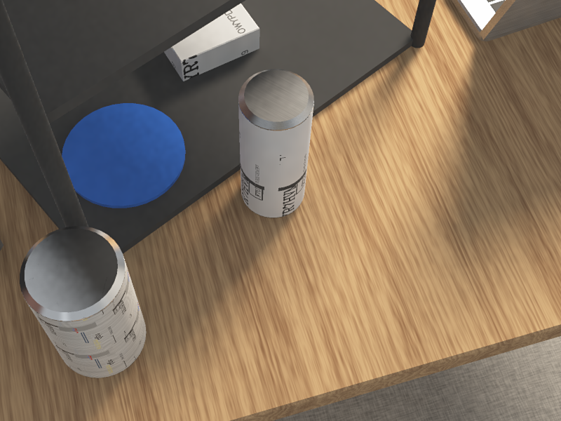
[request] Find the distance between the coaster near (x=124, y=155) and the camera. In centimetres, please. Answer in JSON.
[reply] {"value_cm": 68.2}
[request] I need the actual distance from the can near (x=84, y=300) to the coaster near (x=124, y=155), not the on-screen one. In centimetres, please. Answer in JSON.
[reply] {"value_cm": 20.8}
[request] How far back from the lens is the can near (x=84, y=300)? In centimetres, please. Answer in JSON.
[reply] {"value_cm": 50.1}
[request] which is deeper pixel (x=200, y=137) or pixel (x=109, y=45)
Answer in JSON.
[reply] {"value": "pixel (x=200, y=137)"}
